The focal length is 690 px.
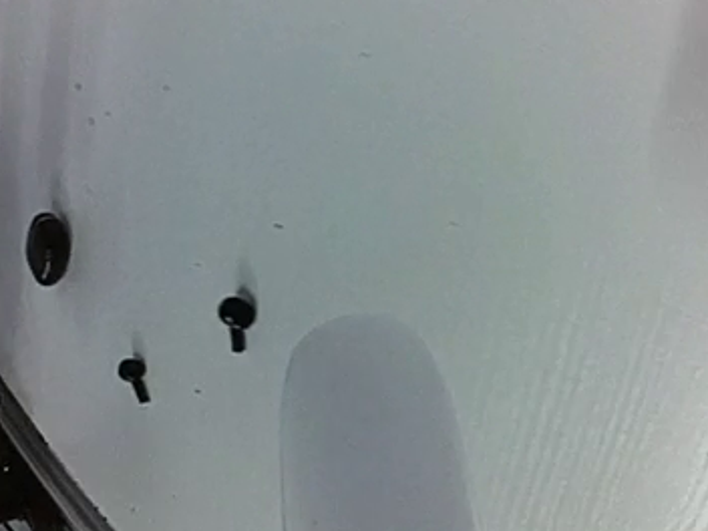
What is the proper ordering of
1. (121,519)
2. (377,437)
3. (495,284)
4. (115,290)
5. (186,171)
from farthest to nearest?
(121,519) → (115,290) → (186,171) → (495,284) → (377,437)

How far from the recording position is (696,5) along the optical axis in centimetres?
18.0

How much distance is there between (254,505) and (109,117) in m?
0.26

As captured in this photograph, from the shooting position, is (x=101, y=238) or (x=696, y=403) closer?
(x=696, y=403)

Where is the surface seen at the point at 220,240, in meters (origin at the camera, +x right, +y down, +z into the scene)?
(-0.070, -0.013, 0.358)

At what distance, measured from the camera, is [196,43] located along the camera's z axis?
0.35 metres

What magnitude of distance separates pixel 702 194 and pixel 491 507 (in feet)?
0.48

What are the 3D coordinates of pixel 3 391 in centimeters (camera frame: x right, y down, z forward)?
(-38.6, 13.9, 68.8)

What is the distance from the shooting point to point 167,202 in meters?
0.39

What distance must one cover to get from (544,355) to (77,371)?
16.25 inches

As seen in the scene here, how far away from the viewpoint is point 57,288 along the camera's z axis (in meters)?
0.53

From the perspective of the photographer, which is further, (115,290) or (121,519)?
(121,519)

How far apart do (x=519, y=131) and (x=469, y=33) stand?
42 millimetres

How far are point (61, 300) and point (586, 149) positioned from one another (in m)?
0.45

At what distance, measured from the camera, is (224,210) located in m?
0.35

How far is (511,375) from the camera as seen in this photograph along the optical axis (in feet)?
0.81

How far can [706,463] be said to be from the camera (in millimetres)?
197

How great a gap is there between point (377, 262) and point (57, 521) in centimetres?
49.8

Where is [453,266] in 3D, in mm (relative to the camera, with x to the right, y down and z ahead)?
(37, 0, 257)

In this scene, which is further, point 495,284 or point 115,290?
point 115,290

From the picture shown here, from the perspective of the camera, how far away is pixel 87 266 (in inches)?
18.97

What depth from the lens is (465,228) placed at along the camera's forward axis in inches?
9.89

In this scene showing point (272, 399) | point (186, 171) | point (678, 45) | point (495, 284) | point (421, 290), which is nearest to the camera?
point (678, 45)
